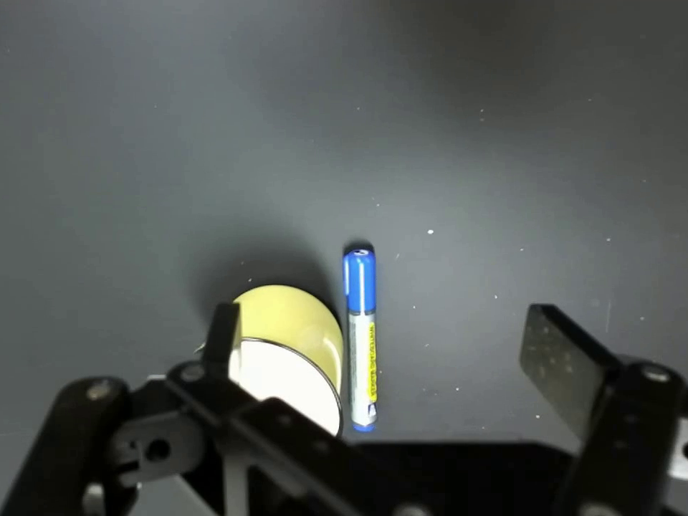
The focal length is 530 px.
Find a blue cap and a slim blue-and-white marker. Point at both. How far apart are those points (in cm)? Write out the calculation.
Blue cap: pixel (361, 284), depth ≈ 33.6 cm
Slim blue-and-white marker: pixel (362, 340), depth ≈ 34.8 cm
Offset across the image ≈ 3.8 cm
Depth offset = 34.8 - 33.6 = 1.2 cm
Total distance = √(offset across the image² + depth offset²) = √(3.8² + 1.2²) = 4.0 cm
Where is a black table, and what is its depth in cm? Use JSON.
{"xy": [61, 179], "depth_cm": 35.1}
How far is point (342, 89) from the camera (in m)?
0.30
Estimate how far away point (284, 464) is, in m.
0.08
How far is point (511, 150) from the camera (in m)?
0.30
